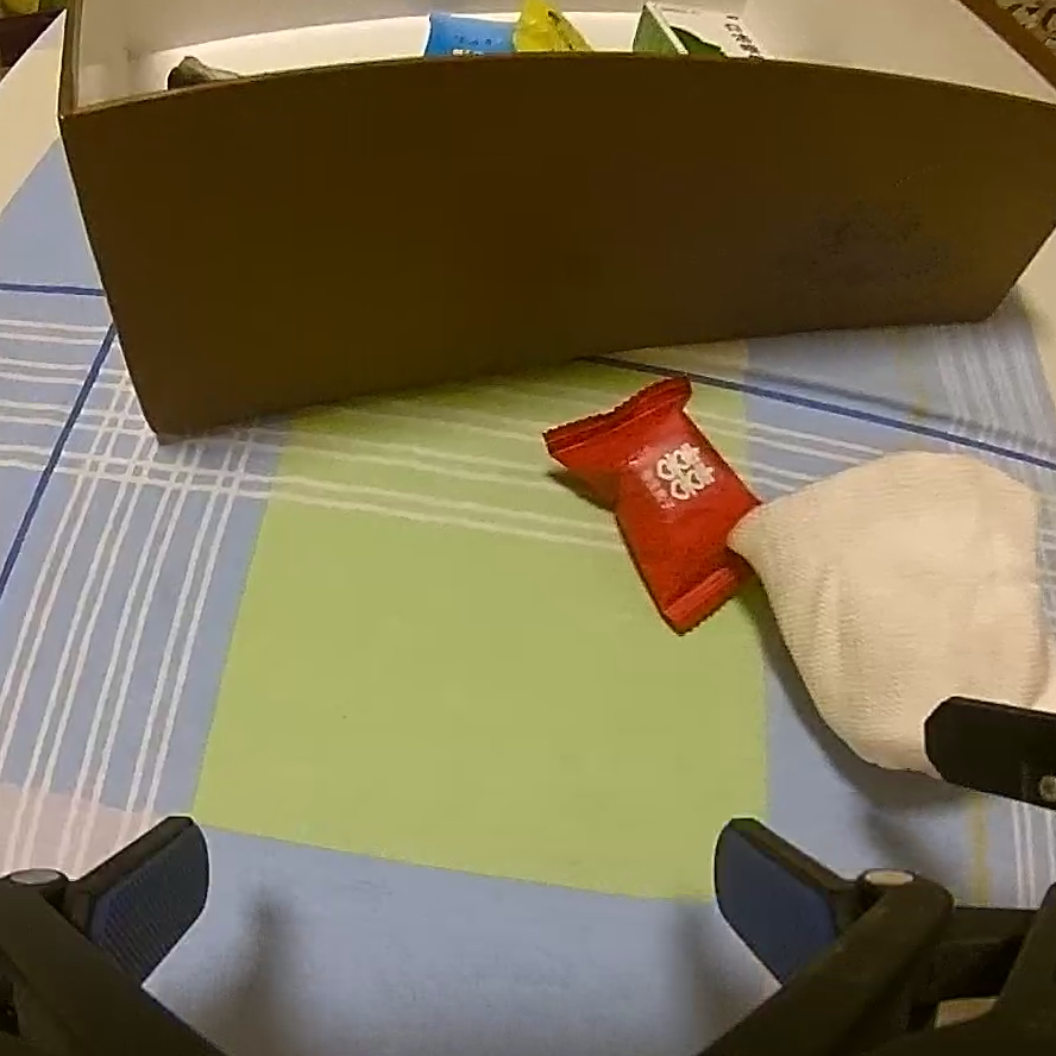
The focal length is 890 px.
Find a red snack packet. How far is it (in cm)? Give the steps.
Pixel: (646, 458)
Endpoints: (613, 409), (738, 588)
Apparent size = √((738 - 613)² + (588 - 409)²) = 218 px
Actual size ≈ 6.3 cm
Distance = focal length × actual size / apparent size = 890 × 6.3 / 218 = 25.7 cm
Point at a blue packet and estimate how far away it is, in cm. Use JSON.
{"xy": [454, 33], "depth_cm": 36.1}
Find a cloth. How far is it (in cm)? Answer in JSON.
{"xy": [897, 571], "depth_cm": 19.9}
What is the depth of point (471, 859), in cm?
21.3
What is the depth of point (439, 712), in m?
0.229
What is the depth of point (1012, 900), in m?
0.217
